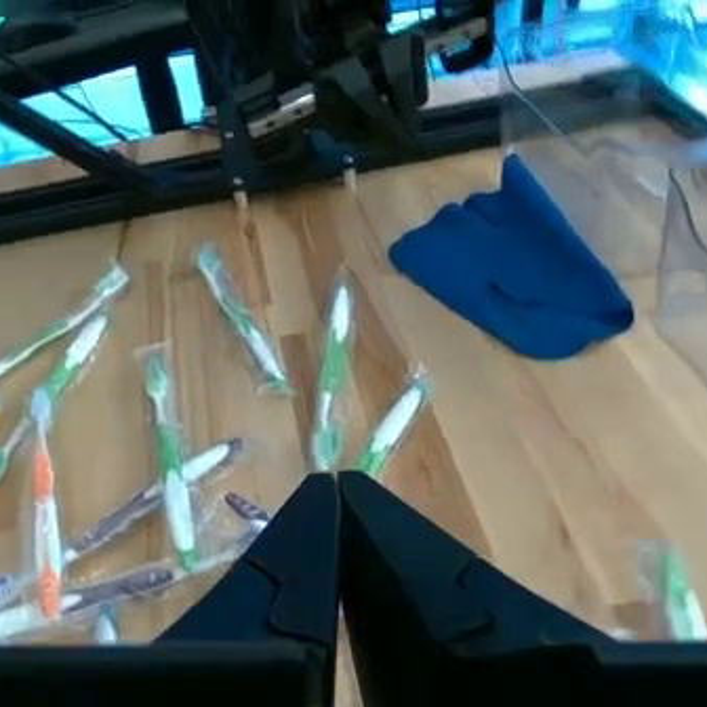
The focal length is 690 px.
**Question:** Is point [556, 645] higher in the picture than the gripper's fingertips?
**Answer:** no

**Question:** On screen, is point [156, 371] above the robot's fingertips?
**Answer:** yes

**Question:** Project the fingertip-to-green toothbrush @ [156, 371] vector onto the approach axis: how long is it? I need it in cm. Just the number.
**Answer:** 36.1

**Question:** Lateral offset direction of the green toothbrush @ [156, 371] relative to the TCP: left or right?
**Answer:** left

